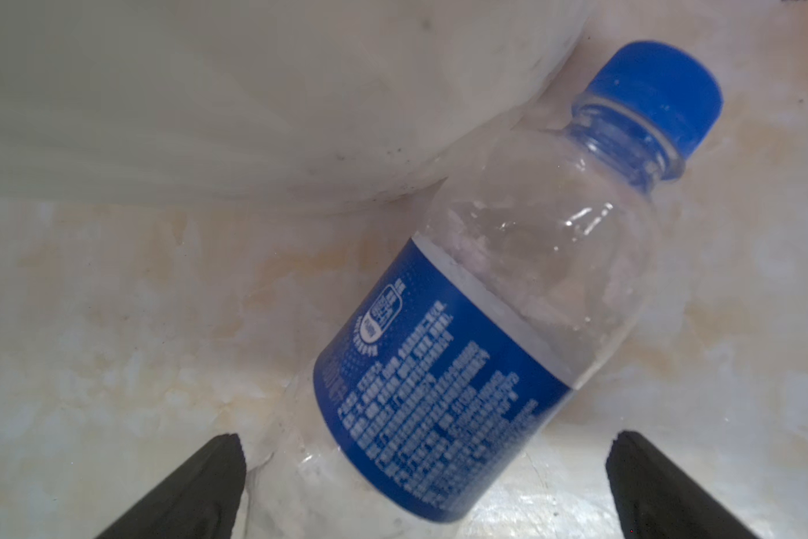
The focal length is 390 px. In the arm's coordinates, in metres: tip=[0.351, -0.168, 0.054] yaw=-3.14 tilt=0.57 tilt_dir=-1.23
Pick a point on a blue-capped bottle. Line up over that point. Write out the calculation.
Blue-capped bottle: pixel (503, 305)
Spot straight below the gripper: (419, 461)
Gap right in the picture ≈ 0.020 m
Gap up in the picture ≈ 0.036 m
Picture right, in the arm's axes = (cos(yaw), sin(yaw)) = (cos(-3.14), sin(-3.14)) = (-1.000, -0.002)
Picture up, in the arm's axes = (-sin(yaw), cos(yaw)) = (0.002, -1.000)
Move = gap right * picture right + gap up * picture up = 0.020 * (-1.000, -0.002) + 0.036 * (0.002, -1.000) = (-0.020, -0.036) m
Goal = tip + move = (0.351, -0.168) + (-0.020, -0.036) = (0.331, -0.204) m
Length of the move = sqrt((-0.020)^2 + (-0.036)^2) = 0.041 m
Already lined up (within 0.02 m)? 0.041 >= 0.02, so no
